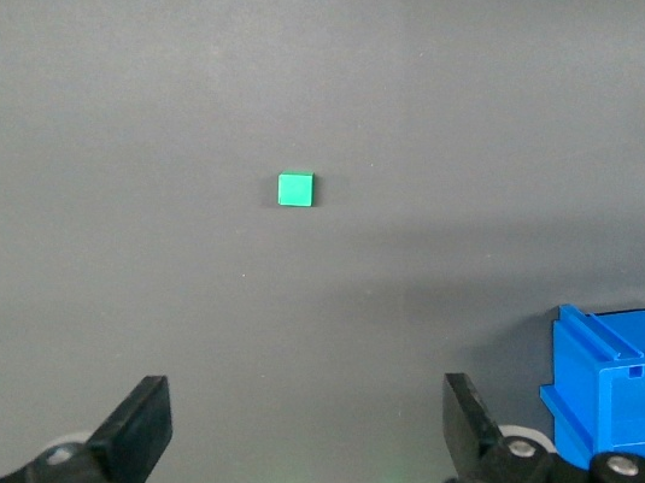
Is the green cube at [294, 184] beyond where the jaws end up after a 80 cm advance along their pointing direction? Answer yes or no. No.
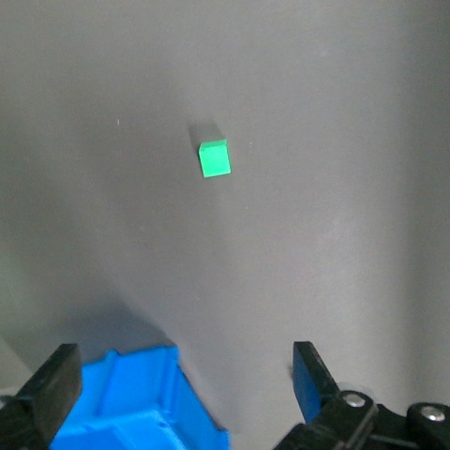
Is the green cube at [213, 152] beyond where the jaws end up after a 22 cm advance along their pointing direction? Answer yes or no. Yes.
